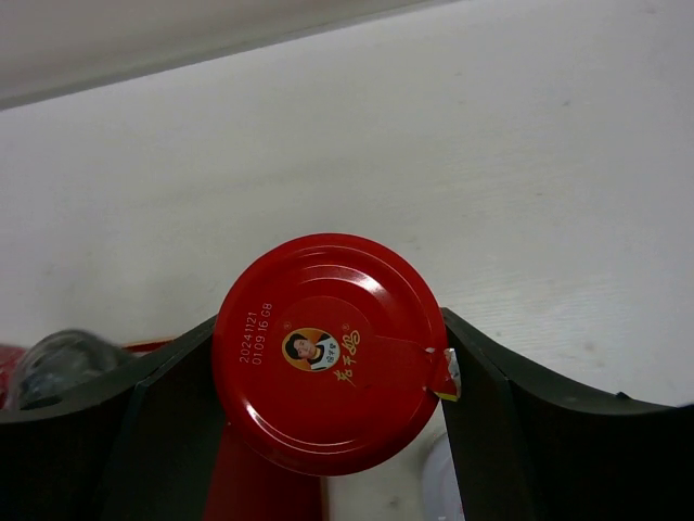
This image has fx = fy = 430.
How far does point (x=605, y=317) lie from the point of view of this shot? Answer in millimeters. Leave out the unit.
301
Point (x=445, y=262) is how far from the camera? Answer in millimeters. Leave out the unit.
334
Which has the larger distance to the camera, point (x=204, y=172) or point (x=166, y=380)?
point (x=204, y=172)
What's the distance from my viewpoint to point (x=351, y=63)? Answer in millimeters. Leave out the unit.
416
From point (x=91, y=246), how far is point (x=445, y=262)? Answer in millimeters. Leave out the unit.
325
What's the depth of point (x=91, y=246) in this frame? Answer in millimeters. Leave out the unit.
399
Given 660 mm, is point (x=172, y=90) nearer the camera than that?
yes
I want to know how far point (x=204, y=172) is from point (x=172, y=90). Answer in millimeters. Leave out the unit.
114
